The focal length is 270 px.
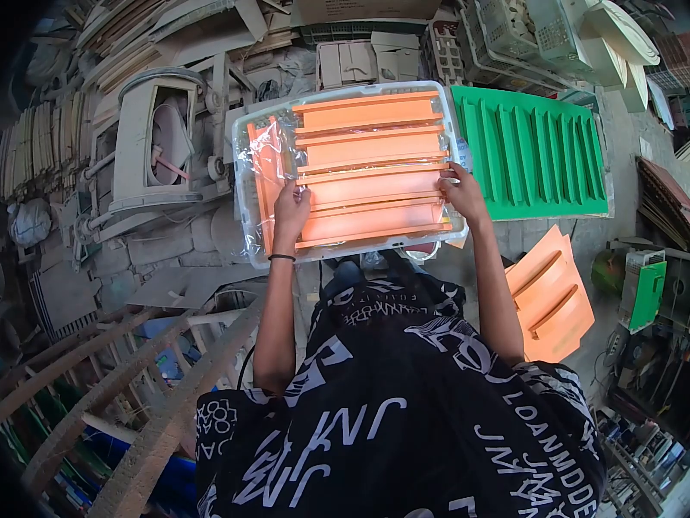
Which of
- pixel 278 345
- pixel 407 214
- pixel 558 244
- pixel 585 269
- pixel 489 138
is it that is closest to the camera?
pixel 278 345

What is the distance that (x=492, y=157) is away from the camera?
1.958ft

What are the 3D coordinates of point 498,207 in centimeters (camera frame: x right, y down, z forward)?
(41.4, -14.4, 62.9)

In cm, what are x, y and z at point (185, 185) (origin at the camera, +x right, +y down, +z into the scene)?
(-45.1, -20.5, 62.7)

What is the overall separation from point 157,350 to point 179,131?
66.2 centimetres

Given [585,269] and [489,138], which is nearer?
[489,138]

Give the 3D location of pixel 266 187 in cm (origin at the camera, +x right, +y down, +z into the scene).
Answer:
(-17.9, -15.9, 56.5)

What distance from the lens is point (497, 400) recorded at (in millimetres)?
190

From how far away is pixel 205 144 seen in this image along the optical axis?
1224 millimetres

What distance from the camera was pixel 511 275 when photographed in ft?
2.595

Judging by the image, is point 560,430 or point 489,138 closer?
point 560,430

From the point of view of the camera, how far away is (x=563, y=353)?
0.873 meters

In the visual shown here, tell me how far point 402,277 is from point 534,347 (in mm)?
877

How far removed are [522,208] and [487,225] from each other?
38.9cm

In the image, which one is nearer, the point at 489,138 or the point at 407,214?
the point at 407,214

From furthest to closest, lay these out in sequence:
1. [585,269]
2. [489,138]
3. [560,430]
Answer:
1. [585,269]
2. [489,138]
3. [560,430]

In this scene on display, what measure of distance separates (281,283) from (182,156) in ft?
1.764

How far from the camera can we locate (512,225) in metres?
1.218

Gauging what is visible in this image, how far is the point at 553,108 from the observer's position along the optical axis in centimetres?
56.6

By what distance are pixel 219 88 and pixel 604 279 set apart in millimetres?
2214

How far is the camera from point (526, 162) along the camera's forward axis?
587 mm

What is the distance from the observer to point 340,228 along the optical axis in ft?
1.723

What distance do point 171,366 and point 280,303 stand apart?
129.8 centimetres
